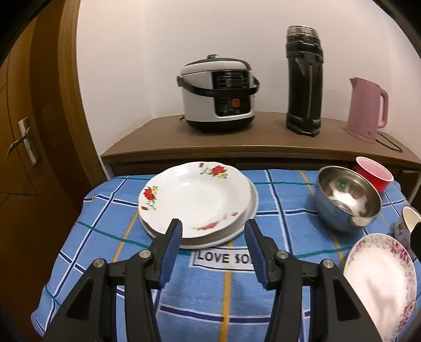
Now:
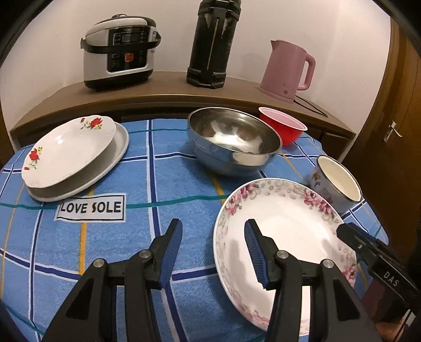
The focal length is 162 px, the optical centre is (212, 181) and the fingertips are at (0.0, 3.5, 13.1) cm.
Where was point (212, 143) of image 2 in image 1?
[336, 205]
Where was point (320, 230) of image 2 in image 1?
[399, 275]
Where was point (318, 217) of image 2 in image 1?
[398, 263]
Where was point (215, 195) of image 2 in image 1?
[334, 249]
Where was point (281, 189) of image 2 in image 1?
[378, 242]
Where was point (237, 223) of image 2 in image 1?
[353, 273]
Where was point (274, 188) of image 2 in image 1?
[374, 241]
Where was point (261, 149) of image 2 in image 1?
[366, 208]
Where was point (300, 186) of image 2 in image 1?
[390, 238]
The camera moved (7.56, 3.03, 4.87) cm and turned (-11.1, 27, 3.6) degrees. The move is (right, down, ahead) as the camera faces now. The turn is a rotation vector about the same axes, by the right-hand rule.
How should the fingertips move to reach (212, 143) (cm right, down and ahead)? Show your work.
In image 1: (336, 205)
Lens distortion: too large to triangulate
Depth by eye ≈ 15.9 cm
Right of the camera = (x - centre x) * depth / focal length = (212 - 212) * 15.9 / 162 = 0.0 cm
Down from the camera = (y - centre y) * depth / focal length = (143 - 181) * 15.9 / 162 = -3.7 cm
From the fingertips = (right, down, depth) - fingertips = (0.0, -3.7, 15.9) - (0.0, 3.5, 13.1) = (0.0, -7.2, 2.8) cm
If I closed now, would that point be between the fingertips? no
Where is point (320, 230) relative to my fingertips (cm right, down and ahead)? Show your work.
In image 1: (399, 275)
Lens distortion: too large to triangulate
Depth by eye ≈ 16.7 cm
Right of the camera ≈ 13.9 cm
Down from the camera ≈ 6.3 cm
From the fingertips = (right, down, depth) - fingertips = (13.9, 6.3, 16.7) - (0.0, 3.5, 13.1) = (13.9, 2.8, 3.6) cm
If I closed now, would that point be between the fingertips? no
